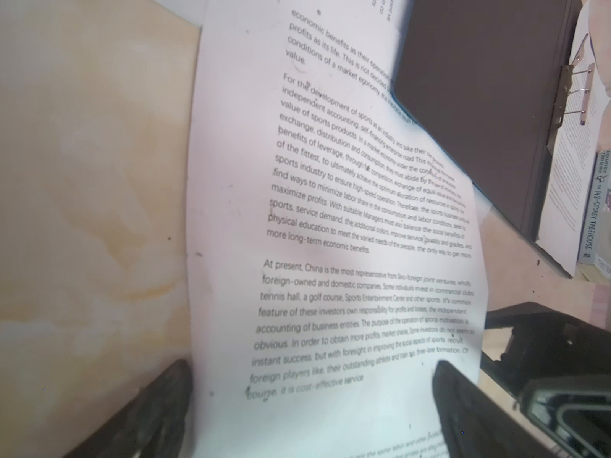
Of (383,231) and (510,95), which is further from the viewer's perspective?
(510,95)

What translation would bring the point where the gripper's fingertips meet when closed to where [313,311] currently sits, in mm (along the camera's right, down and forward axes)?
(3, -15, 24)

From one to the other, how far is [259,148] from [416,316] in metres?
0.13

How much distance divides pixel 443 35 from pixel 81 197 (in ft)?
0.69

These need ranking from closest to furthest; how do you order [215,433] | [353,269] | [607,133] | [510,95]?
[215,433] → [353,269] → [510,95] → [607,133]

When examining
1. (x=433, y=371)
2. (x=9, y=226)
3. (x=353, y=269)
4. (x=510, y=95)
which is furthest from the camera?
(x=510, y=95)

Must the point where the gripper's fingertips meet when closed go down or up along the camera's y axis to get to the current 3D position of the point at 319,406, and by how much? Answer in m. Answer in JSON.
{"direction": "down", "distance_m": 0.025}

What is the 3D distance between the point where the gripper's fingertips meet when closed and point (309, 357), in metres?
0.02

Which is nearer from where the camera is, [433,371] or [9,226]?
[9,226]

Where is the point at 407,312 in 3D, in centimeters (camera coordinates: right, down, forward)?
(6.2, 4.7, 15.4)

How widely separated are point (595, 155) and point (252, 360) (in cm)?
65.0

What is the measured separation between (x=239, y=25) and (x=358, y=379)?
159 mm

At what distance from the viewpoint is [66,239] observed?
0.252 feet

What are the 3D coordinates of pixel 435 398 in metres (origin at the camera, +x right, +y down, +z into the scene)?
(0.047, 0.057, 0.092)

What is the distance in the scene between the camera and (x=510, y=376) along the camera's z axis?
7.06 inches

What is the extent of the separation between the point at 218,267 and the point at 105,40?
0.249 feet

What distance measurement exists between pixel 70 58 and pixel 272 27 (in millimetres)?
70

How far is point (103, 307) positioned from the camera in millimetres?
83

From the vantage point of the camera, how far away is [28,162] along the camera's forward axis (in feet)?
0.23

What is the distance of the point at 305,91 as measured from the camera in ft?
0.38

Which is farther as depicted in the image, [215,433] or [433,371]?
[433,371]

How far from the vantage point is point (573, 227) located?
1.241ft

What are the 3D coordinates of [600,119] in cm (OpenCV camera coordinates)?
(49.6, -17.2, 42.3)

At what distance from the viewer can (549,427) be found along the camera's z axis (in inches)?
4.50

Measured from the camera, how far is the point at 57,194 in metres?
0.07

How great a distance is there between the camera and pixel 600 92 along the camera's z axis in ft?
1.34

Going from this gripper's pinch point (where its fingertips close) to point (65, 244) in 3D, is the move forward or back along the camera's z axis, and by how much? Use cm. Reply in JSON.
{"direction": "back", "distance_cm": 1.7}
